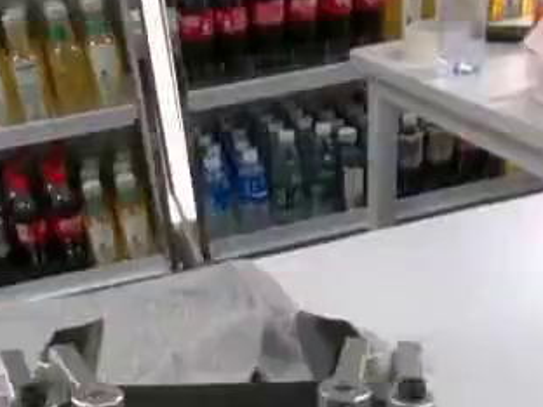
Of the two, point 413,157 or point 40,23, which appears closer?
point 40,23

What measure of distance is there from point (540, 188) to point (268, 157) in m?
0.62

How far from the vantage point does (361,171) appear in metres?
1.28

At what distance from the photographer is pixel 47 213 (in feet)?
3.66

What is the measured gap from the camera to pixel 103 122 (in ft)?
3.50

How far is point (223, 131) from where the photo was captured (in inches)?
52.33

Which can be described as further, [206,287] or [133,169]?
[133,169]

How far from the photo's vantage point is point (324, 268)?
413 mm

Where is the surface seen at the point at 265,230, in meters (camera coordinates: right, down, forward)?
(-0.018, 0.059, 1.259)

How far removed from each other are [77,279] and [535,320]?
964mm

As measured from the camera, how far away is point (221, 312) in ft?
1.21

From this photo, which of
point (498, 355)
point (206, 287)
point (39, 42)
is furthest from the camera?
point (39, 42)

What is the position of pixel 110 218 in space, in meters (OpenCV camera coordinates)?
(-0.335, 0.031, 1.161)

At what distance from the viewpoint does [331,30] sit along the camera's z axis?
117.7 centimetres

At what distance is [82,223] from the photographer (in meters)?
1.14

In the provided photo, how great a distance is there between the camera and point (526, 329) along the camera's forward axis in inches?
13.65

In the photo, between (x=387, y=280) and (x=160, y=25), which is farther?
(x=160, y=25)

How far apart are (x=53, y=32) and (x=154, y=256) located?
1.610 feet

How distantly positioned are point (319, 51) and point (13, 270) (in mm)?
770

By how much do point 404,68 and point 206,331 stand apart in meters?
0.64

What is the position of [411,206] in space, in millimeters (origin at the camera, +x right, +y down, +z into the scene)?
(298, 6, 1310)

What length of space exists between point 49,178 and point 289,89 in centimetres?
51.3

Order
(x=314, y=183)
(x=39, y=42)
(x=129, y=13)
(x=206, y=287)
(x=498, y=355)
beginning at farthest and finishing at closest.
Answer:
(x=314, y=183)
(x=39, y=42)
(x=129, y=13)
(x=206, y=287)
(x=498, y=355)
